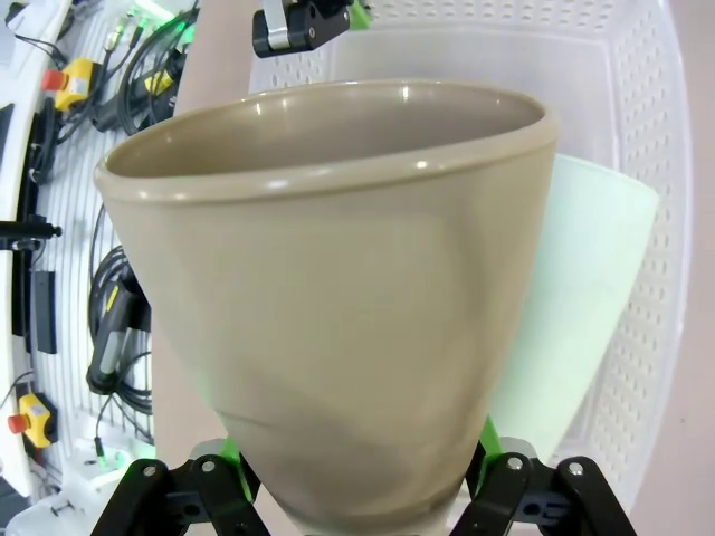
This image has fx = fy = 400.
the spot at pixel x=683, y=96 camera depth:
12.7 cm
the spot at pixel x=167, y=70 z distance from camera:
46.7 cm
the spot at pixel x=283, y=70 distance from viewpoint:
19.8 cm
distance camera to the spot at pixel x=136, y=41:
46.7 cm
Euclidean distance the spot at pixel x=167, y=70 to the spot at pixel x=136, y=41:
9.4 cm
